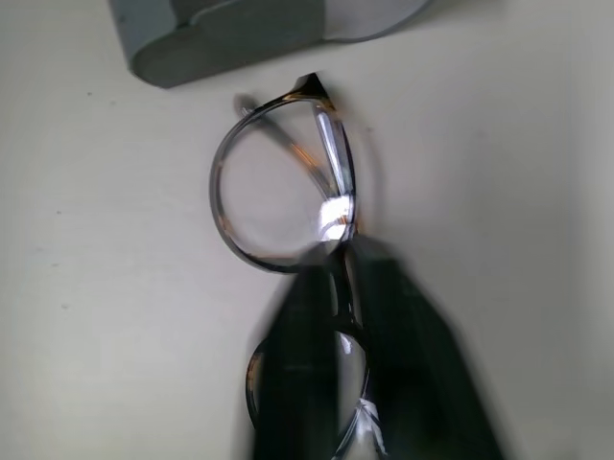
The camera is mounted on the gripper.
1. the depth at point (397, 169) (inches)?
Its depth is about 5.0 inches.
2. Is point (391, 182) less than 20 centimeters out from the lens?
Yes.
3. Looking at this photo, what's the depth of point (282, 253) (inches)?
Its depth is about 5.0 inches.
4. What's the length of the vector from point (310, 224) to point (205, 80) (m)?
0.059 meters
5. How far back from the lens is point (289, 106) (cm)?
About 12.5 centimeters.
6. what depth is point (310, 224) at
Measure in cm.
12.7 centimeters or so.
